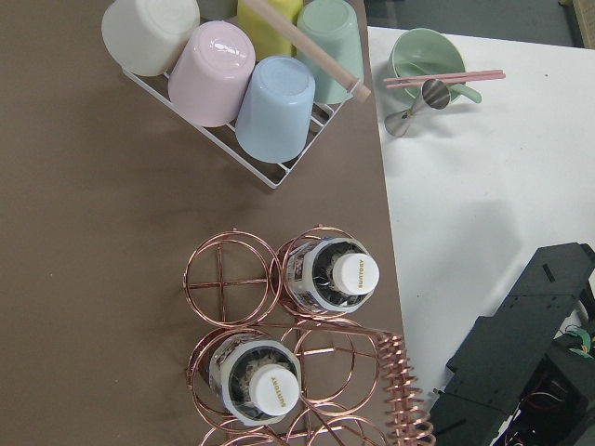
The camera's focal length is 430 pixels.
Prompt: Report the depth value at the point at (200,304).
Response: 486 mm.

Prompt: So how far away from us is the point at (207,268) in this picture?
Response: 495 mm.

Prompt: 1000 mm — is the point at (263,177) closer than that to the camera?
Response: Yes.

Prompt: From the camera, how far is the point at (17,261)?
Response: 444 mm.

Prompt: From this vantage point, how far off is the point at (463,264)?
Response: 706 mm.

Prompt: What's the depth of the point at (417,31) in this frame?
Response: 685 mm.

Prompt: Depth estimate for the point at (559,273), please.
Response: 618 mm.

